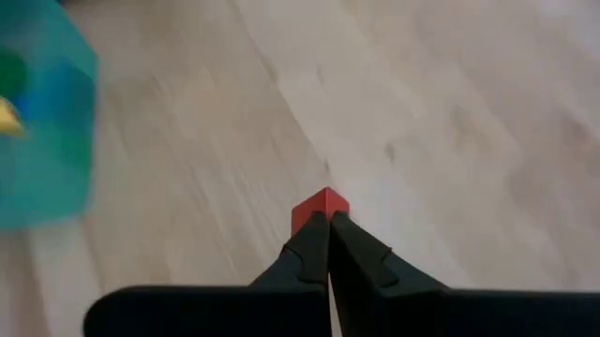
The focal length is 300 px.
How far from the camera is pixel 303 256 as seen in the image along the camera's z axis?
0.070 m

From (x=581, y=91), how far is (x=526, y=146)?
0.224 ft

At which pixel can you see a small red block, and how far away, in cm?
(320, 205), 11.0 cm

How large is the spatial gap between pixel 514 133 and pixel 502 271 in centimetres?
10.6

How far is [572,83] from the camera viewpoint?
0.242m

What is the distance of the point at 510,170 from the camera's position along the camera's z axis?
22.6cm

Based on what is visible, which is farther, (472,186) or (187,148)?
(187,148)

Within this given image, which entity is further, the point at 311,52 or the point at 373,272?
the point at 311,52

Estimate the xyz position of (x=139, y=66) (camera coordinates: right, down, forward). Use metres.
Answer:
(-0.156, -0.100, 0.292)

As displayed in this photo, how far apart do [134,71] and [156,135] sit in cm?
7.6

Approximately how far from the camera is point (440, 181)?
0.229 meters

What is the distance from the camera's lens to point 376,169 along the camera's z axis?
23.7cm

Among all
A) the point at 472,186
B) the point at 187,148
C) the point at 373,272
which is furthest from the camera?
the point at 187,148

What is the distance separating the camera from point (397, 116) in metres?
0.250

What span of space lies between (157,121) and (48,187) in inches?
3.73

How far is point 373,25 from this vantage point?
28.2 cm

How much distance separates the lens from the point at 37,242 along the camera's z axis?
24.4 centimetres

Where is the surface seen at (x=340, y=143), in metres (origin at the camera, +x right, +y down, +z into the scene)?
(0.033, -0.022, 0.247)
